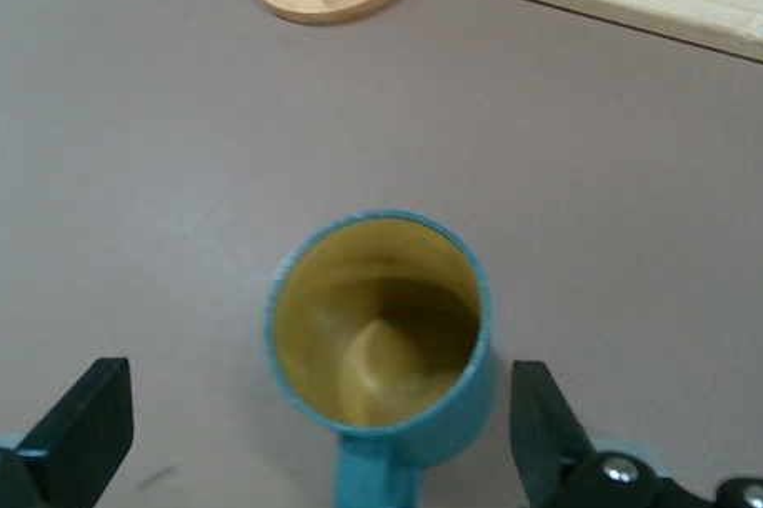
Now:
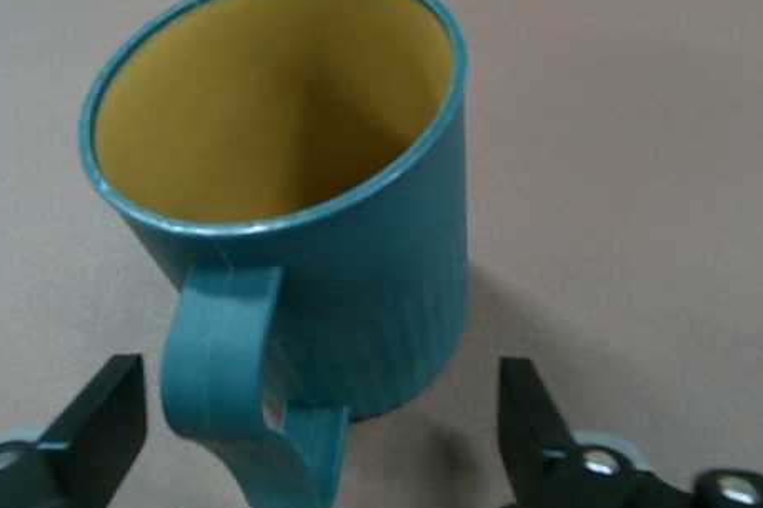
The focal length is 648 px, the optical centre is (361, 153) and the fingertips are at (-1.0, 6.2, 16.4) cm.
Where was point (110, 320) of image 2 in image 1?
[251, 388]
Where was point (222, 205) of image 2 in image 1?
[336, 356]
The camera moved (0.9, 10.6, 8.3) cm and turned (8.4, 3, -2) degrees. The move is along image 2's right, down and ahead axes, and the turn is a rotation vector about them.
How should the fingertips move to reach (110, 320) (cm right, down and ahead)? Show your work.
Match in image 1: (251, 388)
Lens distortion: small
Corrected for the turn = (251, 388) rotated by (-8.4, -3, 2) degrees = (196, 501)
Disparity in y = 501 - 320 = 181 px
Pixels from centre = 501 - 153 = 348 px
Depth = (focal length * move down - pixels from centre * move ahead) / disparity = (648 * 10.6 - 348 * 8.3) / 181 = (6868.8 - 2888.4) / 181 = 3980.4 / 181 = 22.0 cm
Right of the camera = (x - centre x) * depth / focal length = (110 - 361) * 22.0 / 648 = -8.5 cm
Down from the camera = (y - centre y) * depth / focal length = (320 - 153) * 22.0 / 648 = 5.7 cm
Offset = (right, down, depth) - fingertips = (-8.5, 5.7, 22.0) - (-1.0, 6.2, 16.4) = (-7.5, -0.5, 5.6) cm
Between the fingers? no
